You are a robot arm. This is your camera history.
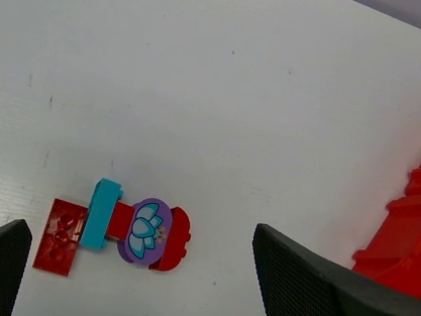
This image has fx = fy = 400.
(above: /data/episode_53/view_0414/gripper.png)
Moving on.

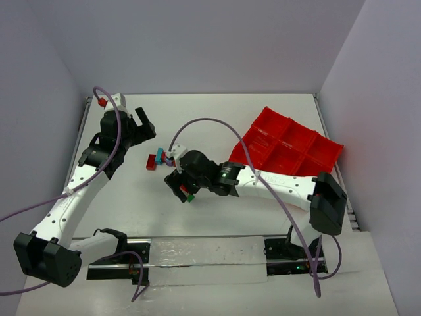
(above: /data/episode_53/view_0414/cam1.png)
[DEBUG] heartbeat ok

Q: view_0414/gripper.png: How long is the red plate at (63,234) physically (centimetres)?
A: 6.3
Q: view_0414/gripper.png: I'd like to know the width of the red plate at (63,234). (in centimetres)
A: 3.2
